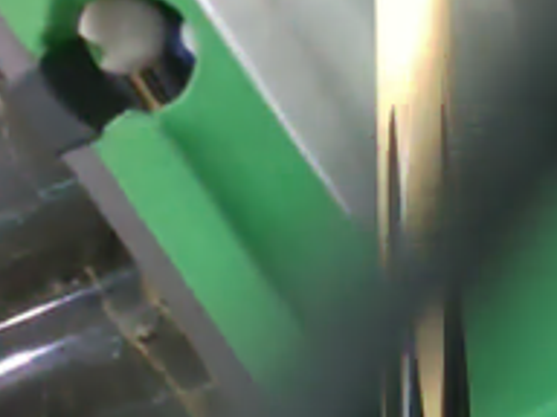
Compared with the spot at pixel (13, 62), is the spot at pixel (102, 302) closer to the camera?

Nope.

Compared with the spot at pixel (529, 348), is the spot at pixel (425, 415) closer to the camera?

Yep.

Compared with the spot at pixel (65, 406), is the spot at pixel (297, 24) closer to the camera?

Yep.

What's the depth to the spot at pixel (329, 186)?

~36.2 cm.

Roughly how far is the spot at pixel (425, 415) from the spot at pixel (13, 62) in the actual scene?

~22.6 cm.

